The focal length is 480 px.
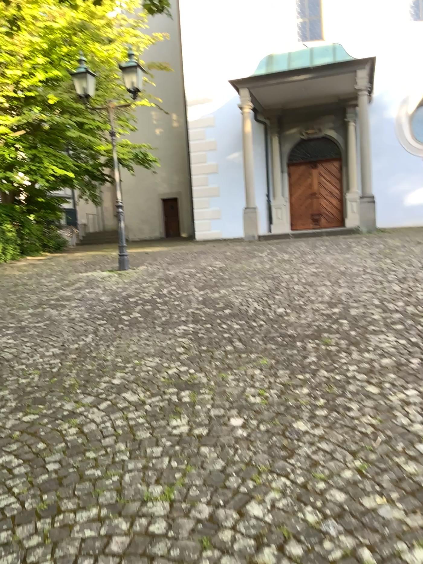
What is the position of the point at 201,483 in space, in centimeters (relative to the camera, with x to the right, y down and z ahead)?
(-4, 84, 204)

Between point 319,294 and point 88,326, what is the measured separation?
2.36 m

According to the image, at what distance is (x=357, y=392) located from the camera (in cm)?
272

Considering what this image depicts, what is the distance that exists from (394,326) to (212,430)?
1948 mm

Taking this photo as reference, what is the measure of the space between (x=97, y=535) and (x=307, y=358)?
76.6 inches

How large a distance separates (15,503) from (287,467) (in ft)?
3.78

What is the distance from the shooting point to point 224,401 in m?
2.80

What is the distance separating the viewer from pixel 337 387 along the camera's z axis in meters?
2.81

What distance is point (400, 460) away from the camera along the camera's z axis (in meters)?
2.05

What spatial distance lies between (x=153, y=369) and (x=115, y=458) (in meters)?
1.17

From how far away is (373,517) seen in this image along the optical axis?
67.8 inches

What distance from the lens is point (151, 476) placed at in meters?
2.13

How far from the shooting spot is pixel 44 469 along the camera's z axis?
227 centimetres

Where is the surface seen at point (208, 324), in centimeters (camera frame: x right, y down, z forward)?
(-3, 39, 444)

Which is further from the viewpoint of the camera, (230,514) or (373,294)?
(373,294)

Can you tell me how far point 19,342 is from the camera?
4.44 metres

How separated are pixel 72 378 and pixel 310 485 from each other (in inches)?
80.8

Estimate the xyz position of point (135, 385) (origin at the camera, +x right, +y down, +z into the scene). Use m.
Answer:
(-0.50, 0.69, 3.20)

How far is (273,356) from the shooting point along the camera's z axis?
3459 millimetres
